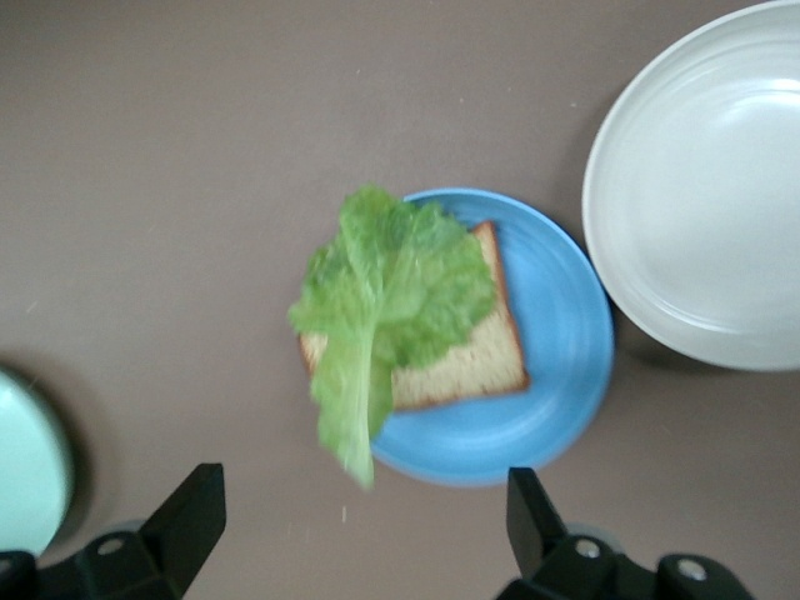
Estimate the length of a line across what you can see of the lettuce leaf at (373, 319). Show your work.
Physical size ≈ 13.8 cm
Opposite edges: (317, 403), (444, 215)
Size in the image = √((444 − 317)² + (403 − 215)²) = 227 px
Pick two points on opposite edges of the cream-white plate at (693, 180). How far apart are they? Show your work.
Physical size ≈ 18.0 cm
Opposite edges: (691, 34), (691, 355)
Size in the image = 355 − 34 = 321 px
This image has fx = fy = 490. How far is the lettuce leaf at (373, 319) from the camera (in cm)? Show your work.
Depth = focal length × physical size / size in the image = 490 × 13.8 / 227 = 29.8 cm
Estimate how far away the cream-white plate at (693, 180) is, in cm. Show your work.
Depth = focal length × physical size / size in the image = 490 × 18.0 / 321 = 27.5 cm
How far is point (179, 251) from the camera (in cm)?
38.4
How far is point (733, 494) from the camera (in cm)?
31.6
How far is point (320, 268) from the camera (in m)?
0.303
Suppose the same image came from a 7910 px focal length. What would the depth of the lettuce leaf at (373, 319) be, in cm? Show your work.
Depth = focal length × physical size / size in the image = 7910 × 13.8 / 227 = 480.9 cm
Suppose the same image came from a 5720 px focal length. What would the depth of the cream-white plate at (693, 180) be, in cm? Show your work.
Depth = focal length × physical size / size in the image = 5720 × 18.0 / 321 = 320.7 cm
